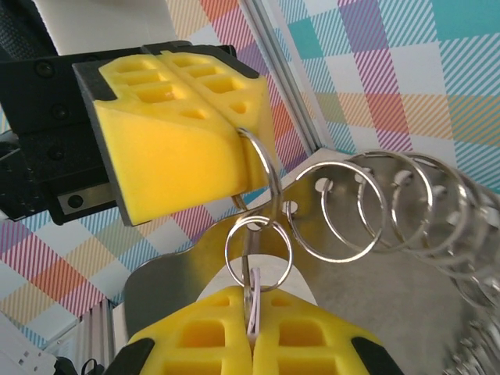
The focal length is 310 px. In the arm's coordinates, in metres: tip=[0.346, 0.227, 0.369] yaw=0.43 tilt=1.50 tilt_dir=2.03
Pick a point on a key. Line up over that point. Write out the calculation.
Key: pixel (251, 313)
Spot straight below the gripper: (251, 304)
Error right in the image: about 0.007 m
Error up in the image: about -0.015 m
Image right, in the arm's axes = (cos(yaw), sin(yaw)) = (cos(0.43), sin(0.43)) = (0.909, 0.417)
Image up, in the arm's axes = (-sin(yaw), cos(yaw)) = (-0.417, 0.909)
Move = error right * image right + error up * image up = 0.007 * (0.909, 0.417) + (-0.015) * (-0.417, 0.909) = (0.013, -0.011) m
Goal = tip + move = (0.346, 0.227) + (0.013, -0.011) = (0.359, 0.216) m
Length of the move = sqrt(0.013^2 + (-0.011)^2) = 0.017 m
Already lined up (within 0.02 m)? 0.017 < 0.02, so yes
